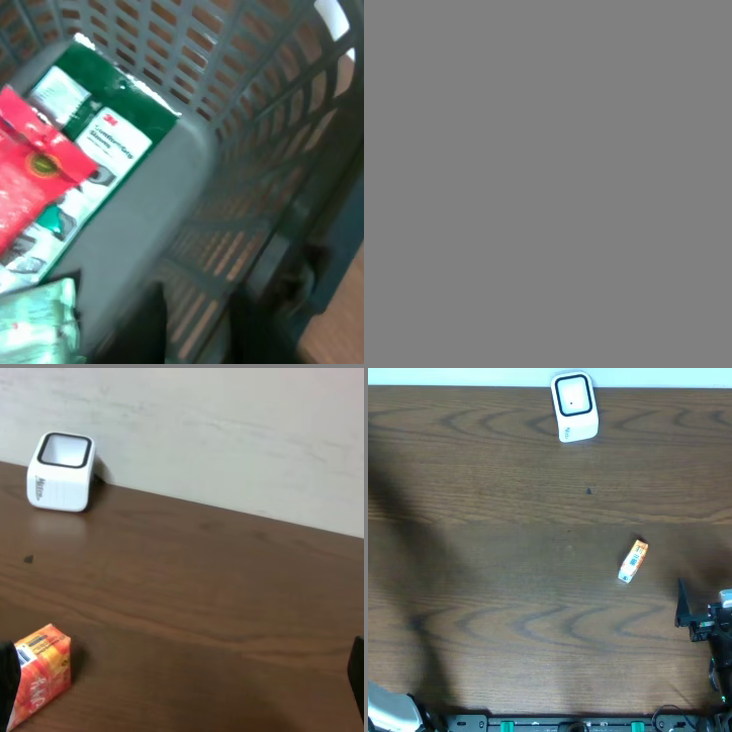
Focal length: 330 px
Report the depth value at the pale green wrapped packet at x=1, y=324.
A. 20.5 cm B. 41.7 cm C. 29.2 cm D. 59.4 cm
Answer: C
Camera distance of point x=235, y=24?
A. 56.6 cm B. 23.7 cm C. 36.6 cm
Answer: B
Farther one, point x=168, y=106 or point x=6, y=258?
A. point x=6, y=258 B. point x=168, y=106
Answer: B
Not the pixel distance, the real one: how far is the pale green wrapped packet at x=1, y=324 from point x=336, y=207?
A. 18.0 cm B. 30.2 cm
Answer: B
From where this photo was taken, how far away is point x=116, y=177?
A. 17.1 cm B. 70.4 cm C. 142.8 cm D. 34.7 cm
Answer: D
